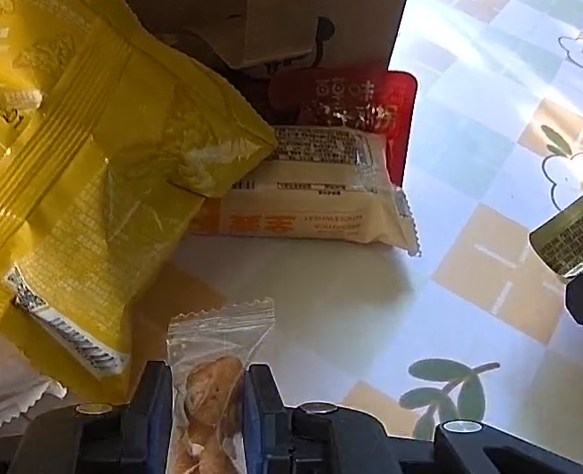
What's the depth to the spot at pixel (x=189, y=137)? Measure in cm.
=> 17.1 cm.
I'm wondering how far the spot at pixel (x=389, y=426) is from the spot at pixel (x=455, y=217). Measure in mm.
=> 98 mm.
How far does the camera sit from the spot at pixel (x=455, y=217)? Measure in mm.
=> 266 mm.
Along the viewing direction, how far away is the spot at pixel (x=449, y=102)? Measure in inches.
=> 12.5 in.
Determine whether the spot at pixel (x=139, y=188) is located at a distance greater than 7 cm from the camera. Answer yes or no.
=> Yes.
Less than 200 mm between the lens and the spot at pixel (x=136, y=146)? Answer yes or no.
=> Yes.
